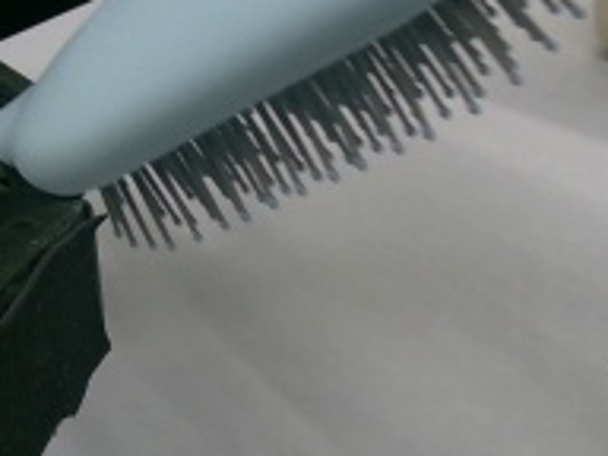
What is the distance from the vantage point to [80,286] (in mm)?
89

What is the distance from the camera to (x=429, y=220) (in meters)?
0.228

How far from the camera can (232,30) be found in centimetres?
11.1

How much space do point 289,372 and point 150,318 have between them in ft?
0.177

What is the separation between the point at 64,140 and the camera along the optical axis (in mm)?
128

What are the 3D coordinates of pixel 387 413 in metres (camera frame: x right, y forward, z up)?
(0.021, 0.176, -0.047)

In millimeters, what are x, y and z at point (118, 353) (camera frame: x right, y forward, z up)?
(-57, 211, -38)

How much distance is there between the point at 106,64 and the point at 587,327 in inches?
5.40

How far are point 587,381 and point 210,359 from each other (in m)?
0.102

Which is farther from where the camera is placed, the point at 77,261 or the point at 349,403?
the point at 349,403

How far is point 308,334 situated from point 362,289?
0.022m

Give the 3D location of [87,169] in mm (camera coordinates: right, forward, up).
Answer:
(-41, 130, 11)

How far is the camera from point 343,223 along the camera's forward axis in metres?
0.236

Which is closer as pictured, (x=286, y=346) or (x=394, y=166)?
(x=286, y=346)

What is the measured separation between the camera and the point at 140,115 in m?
0.121

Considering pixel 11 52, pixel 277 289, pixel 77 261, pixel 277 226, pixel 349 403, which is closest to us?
pixel 77 261

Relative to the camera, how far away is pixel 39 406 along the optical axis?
78 millimetres

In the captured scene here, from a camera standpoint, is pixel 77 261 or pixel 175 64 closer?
pixel 77 261

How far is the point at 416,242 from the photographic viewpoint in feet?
0.727

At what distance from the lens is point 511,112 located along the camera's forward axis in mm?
266

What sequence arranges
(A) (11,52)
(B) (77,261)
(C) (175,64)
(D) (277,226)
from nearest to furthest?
(B) (77,261)
(C) (175,64)
(D) (277,226)
(A) (11,52)

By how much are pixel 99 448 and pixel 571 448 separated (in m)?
0.120

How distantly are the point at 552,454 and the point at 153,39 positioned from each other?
0.409 ft
